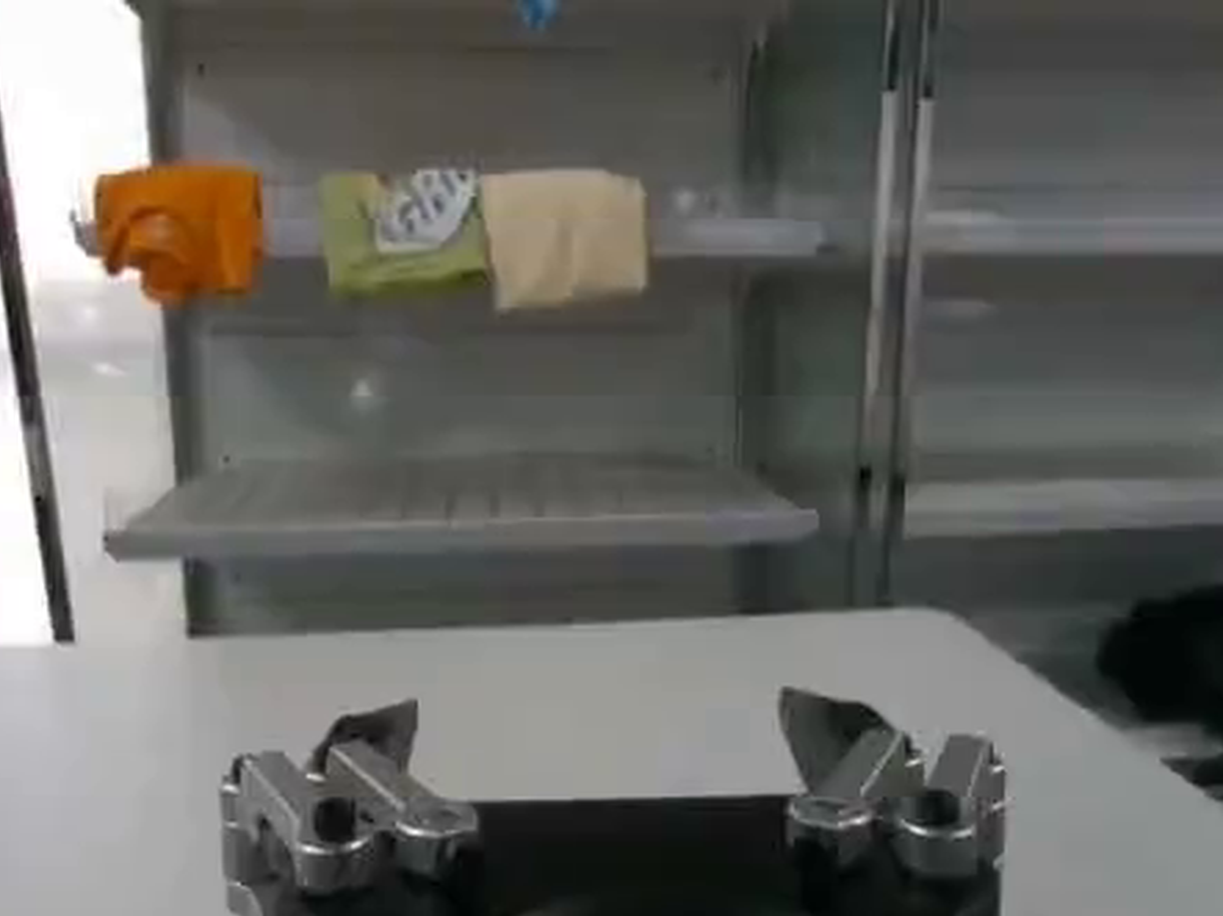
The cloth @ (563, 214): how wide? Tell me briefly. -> From the image, the width of the cloth @ (563, 214) is estimated at 19.0 centimetres.
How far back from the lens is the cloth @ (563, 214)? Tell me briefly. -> Looking through the camera, the cloth @ (563, 214) is about 109.2 centimetres away.
